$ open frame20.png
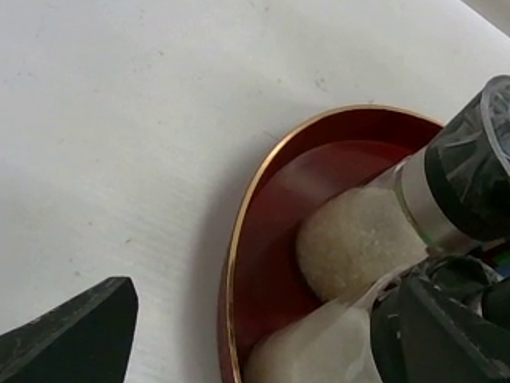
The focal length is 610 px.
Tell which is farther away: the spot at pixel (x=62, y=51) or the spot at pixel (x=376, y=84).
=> the spot at pixel (x=376, y=84)
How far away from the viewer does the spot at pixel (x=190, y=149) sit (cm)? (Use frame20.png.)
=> 31.5 centimetres
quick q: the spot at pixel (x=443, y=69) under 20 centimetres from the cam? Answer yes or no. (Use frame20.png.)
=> no
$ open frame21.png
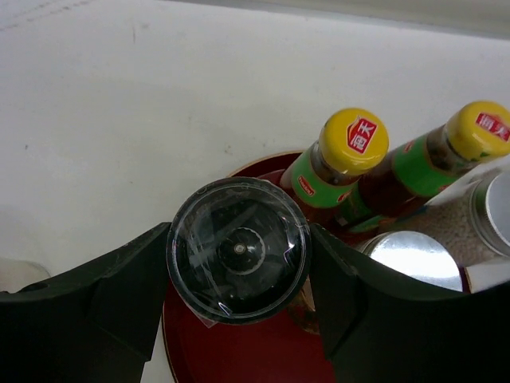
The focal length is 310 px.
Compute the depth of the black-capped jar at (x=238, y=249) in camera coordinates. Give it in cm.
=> 13.1 centimetres
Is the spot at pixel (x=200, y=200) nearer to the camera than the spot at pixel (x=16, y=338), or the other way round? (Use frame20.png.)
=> the spot at pixel (x=16, y=338)
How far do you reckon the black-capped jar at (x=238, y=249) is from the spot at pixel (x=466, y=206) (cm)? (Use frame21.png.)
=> 16.7 centimetres
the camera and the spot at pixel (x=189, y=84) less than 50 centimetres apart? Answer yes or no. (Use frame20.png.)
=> yes
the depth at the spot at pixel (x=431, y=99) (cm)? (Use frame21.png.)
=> 39.9 centimetres
